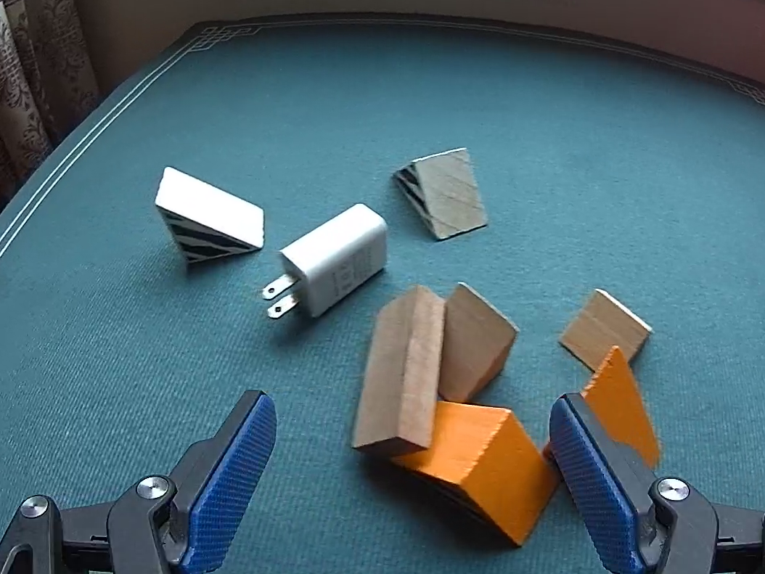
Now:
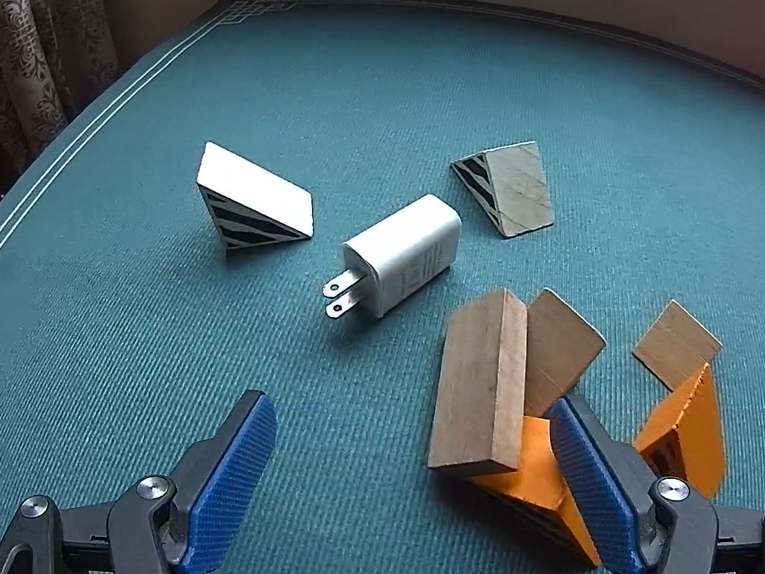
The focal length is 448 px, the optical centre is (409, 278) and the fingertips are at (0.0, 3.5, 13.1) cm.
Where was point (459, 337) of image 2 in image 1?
[382, 331]
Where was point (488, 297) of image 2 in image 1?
[407, 294]
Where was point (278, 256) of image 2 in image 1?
[231, 267]
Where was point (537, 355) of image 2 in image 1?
[453, 345]
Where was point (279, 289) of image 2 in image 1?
[232, 295]
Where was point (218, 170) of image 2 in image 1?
[175, 192]
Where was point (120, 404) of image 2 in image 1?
[95, 401]
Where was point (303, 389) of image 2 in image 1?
[249, 382]
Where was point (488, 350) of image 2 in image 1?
[401, 340]
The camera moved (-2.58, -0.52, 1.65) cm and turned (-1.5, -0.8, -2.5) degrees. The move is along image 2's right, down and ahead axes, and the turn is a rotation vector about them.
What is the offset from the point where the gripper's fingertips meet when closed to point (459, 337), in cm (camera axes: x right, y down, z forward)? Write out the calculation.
Same point in image 1: (382, 331)
Lens distortion: small
Without the rotation = (382, 331) rotated by (1.5, 0.8, 2.5) degrees = (386, 318)
Shift in x = 386 - 459 = -73 px
Pixels from centre = 386 - 409 = -23 px
Depth = (focal length * move right - pixels from centre * move ahead) / shift = (448 * (-2.58) - (-23) * 1.65) / (-73) = (-1155.84 - (-37.95)) / (-73) = -1117.89 / (-73) = 15.3 cm
Right of the camera = (x - centre x) * depth / focal length = (459 - 409) * 15.3 / 448 = 1.7 cm
Down from the camera = (y - centre y) * depth / focal length = (337 - 278) * 15.3 / 448 = 2.0 cm
From the fingertips = (right, down, depth) - fingertips = (1.7, 2.0, 15.3) - (0.0, 3.5, 13.1) = (1.7, -1.5, 2.2) cm
Between the fingers? no
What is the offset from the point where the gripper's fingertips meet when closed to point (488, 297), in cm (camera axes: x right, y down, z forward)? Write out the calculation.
Same point in image 1: (407, 294)
Lens distortion: small
Without the rotation = (407, 294) rotated by (1.5, 0.8, 2.5) degrees = (413, 282)
Shift in x = 413 - 488 = -75 px
Pixels from centre = 413 - 409 = 4 px
Depth = (focal length * move right - pixels from centre * move ahead) / shift = (448 * (-2.58) - 4 * 1.65) / (-75) = (-1155.84 - 6.6) / (-75) = -1162.44 / (-75) = 15.5 cm
Right of the camera = (x - centre x) * depth / focal length = (488 - 409) * 15.5 / 448 = 2.7 cm
Down from the camera = (y - centre y) * depth / focal length = (297 - 278) * 15.5 / 448 = 0.7 cm
From the fingertips = (right, down, depth) - fingertips = (2.7, 0.7, 15.5) - (0.0, 3.5, 13.1) = (2.7, -2.8, 2.4) cm
Between the fingers? no
